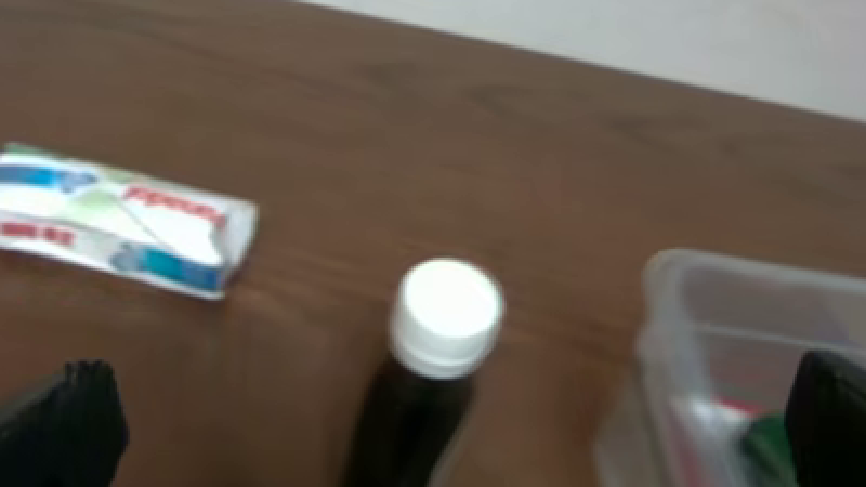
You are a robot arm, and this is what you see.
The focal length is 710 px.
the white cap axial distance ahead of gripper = 0.08 m
